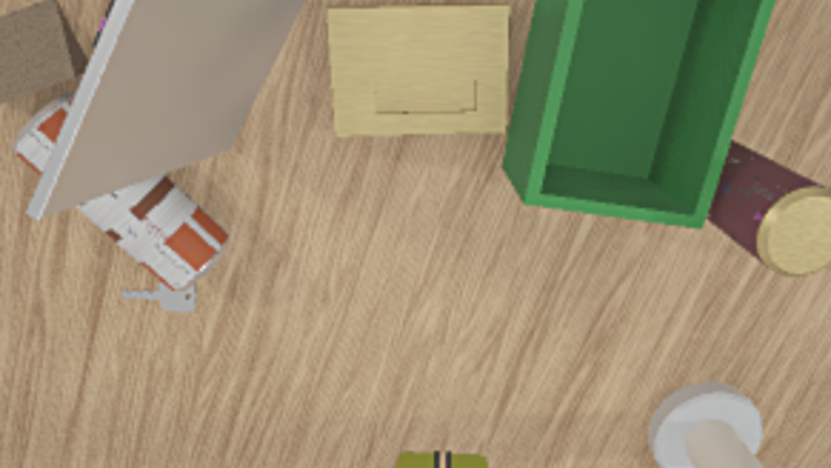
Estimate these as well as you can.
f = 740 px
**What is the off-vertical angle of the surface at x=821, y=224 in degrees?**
90

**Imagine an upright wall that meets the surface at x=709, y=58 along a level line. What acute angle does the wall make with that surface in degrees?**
0

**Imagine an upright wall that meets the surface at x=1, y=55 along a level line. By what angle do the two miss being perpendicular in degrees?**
34

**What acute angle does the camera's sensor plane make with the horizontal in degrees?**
20

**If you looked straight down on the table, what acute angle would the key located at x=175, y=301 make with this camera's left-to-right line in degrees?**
4

